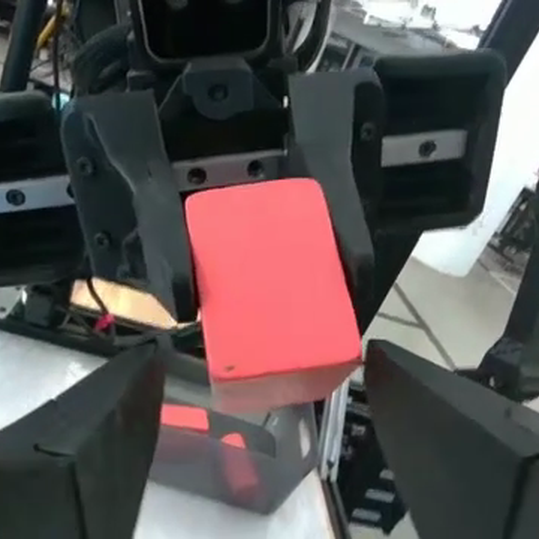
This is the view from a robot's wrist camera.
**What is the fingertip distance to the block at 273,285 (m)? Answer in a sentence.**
From the fingertips, the distance to the block at 273,285 comes to 0.025 m.

